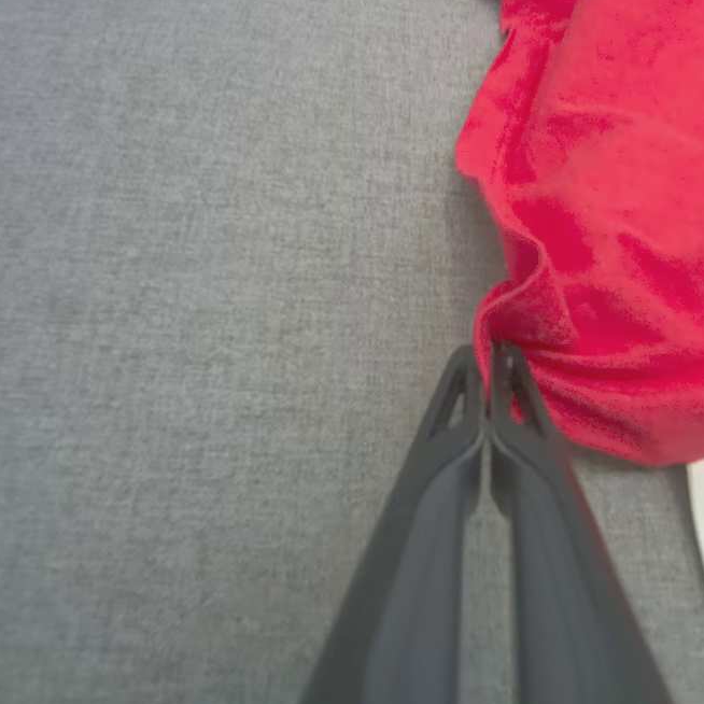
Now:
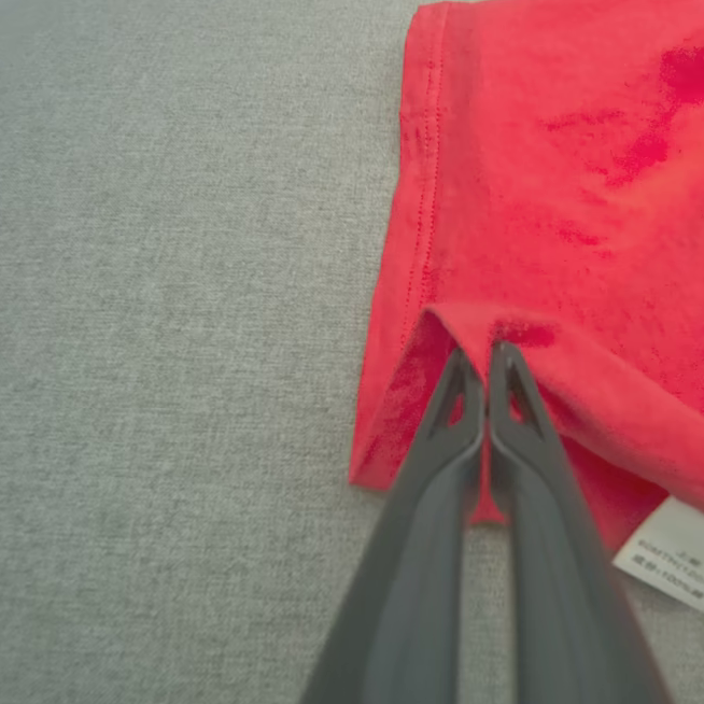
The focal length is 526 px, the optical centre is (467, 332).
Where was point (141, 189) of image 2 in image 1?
out of view
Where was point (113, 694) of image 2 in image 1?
[65, 493]
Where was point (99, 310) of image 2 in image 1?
[49, 98]
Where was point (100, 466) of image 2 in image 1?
[50, 251]
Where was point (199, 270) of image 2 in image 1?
[170, 66]
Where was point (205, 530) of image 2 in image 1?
[180, 319]
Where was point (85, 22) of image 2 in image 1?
out of view
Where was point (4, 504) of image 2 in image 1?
out of view
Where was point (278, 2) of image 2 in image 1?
out of view
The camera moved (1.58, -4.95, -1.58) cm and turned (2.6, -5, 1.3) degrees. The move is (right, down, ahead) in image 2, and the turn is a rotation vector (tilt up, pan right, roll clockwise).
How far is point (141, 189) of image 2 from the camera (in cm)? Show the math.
Match in image 1: out of view, so can't triangulate
Depth by eye ≈ 20.1 cm
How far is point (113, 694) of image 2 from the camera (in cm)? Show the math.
Match in image 1: (65, 493)
Lens distortion: too large to triangulate
Depth by eye ≈ 12.2 cm
